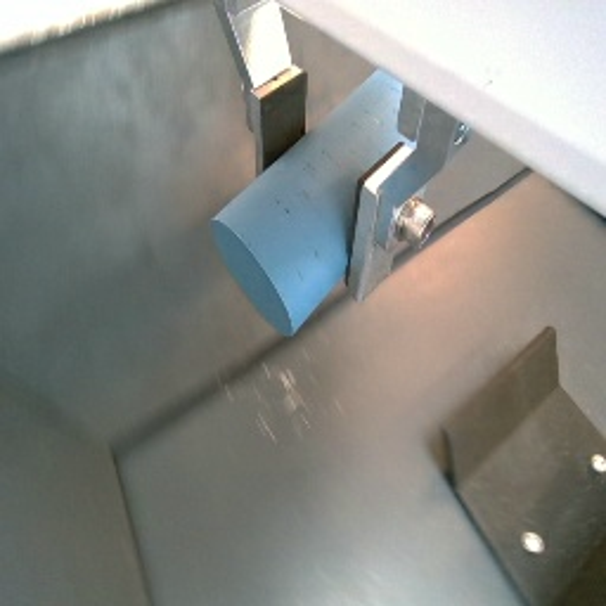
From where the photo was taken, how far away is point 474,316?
336 mm

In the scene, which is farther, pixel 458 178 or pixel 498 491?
pixel 458 178

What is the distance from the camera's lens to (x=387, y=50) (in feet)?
0.246

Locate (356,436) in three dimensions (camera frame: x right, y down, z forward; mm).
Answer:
(47, 76, 285)

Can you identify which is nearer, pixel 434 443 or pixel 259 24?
pixel 259 24

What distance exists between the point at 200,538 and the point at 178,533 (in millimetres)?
15

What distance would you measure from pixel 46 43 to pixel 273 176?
0.209 m

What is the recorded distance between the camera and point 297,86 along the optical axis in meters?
0.144

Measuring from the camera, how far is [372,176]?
4.51 inches

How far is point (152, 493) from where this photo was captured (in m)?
0.263

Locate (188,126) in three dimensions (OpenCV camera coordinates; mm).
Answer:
(-79, -99, 272)

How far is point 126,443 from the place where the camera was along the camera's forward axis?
277 millimetres

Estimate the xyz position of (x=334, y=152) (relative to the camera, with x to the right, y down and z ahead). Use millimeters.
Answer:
(15, -43, 140)

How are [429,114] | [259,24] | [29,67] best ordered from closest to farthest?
[429,114] → [259,24] → [29,67]

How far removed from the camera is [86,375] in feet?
0.841

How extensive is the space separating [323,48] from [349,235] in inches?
8.85

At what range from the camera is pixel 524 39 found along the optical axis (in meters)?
0.061

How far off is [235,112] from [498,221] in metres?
0.285

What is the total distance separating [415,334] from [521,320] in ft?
0.333

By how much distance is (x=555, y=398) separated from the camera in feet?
0.968

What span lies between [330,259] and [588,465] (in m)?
0.267

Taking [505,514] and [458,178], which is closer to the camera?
[505,514]

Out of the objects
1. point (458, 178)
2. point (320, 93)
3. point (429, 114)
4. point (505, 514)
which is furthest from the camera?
point (458, 178)
